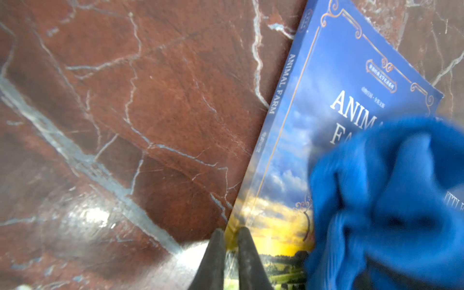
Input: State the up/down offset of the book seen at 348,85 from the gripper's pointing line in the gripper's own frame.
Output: up by 7.1 centimeters
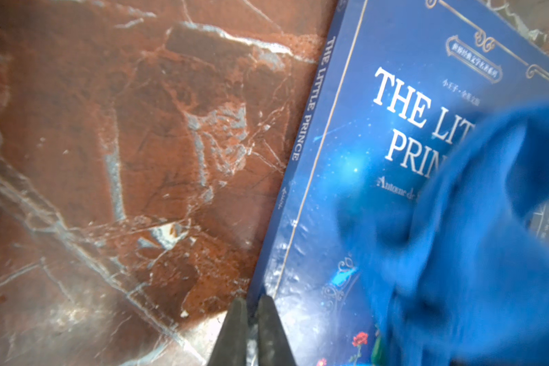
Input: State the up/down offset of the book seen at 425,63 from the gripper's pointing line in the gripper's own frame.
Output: up by 8.4 centimeters
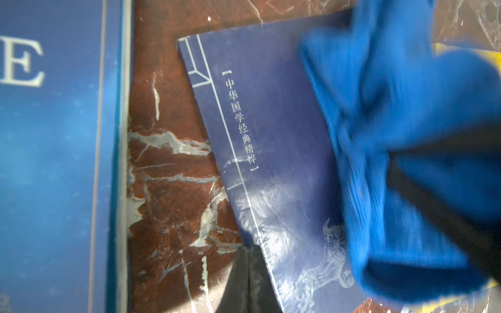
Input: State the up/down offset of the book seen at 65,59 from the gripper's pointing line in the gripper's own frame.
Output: up by 8.8 centimeters
